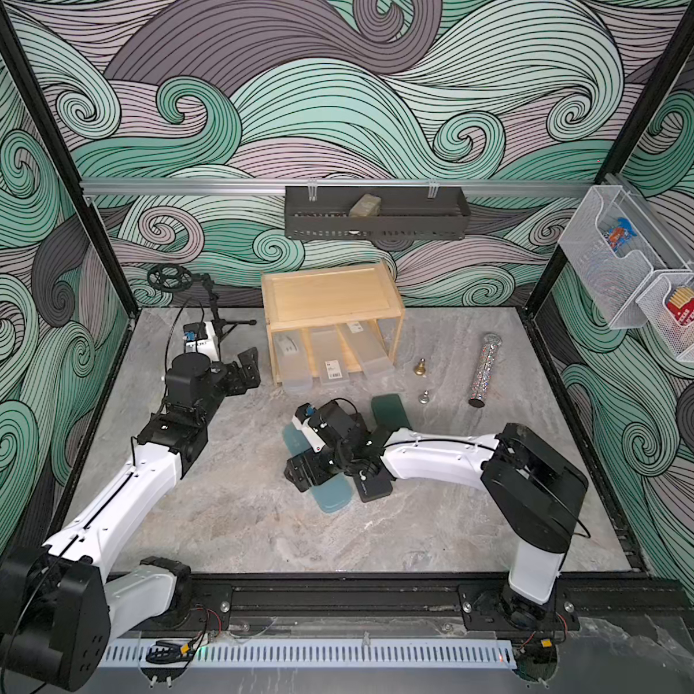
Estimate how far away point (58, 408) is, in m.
0.925
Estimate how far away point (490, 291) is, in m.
1.247
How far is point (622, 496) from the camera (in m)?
0.921
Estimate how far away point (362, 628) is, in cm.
73.2
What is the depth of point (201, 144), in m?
0.918
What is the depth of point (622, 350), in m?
0.926
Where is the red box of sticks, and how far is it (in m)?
(686, 306), 0.676 m
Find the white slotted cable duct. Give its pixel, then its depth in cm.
(497, 653), 70.8 cm
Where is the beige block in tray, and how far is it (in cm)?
(367, 205), 92.8 cm
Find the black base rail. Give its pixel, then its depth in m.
(605, 603), 0.761 m
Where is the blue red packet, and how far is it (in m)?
(619, 235), 0.854 m
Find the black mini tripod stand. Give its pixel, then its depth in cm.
(166, 277), 95.0 cm
